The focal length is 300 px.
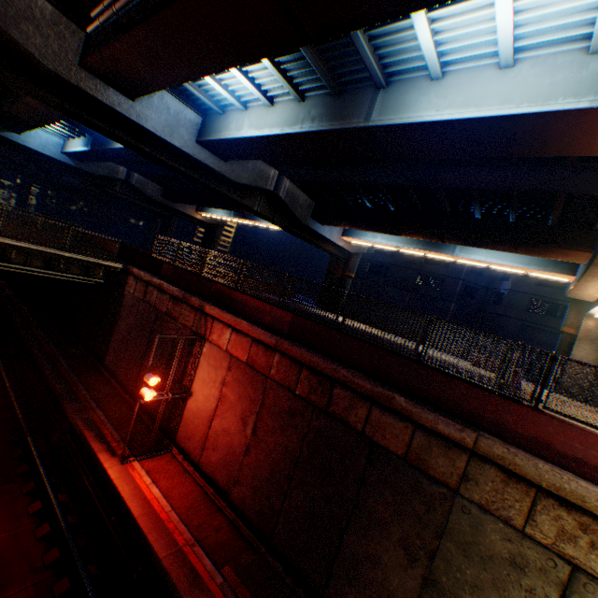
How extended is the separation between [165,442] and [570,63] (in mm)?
17771

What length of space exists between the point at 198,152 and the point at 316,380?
46.7ft

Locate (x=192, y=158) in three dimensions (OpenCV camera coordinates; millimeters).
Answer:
(-5875, -7790, 16562)

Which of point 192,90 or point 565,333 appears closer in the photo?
point 192,90

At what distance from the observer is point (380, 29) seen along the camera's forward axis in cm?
804

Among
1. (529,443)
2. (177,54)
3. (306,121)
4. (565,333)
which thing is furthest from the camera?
(565,333)

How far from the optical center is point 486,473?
638 centimetres

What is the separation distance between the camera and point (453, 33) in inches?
298

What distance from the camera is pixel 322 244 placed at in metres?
30.0

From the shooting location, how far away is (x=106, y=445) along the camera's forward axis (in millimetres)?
11586

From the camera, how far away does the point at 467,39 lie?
303 inches

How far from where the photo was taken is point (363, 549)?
7.67 metres

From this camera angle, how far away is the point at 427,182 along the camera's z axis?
1633 centimetres

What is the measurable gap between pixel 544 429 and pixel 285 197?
20.2m

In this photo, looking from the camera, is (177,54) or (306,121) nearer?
(177,54)

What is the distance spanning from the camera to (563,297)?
1221 inches

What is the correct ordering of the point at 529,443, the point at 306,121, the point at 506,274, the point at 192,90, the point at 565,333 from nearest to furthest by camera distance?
1. the point at 529,443
2. the point at 306,121
3. the point at 192,90
4. the point at 565,333
5. the point at 506,274

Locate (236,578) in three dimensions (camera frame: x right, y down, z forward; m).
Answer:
(-1.69, 7.63, 8.16)

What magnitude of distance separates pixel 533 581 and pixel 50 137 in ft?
148

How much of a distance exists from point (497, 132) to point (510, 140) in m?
0.54

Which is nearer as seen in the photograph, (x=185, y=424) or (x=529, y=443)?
(x=529, y=443)

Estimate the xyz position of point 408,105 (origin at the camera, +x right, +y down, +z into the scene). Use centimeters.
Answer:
(339, -599, 923)

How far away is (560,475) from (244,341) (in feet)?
29.7
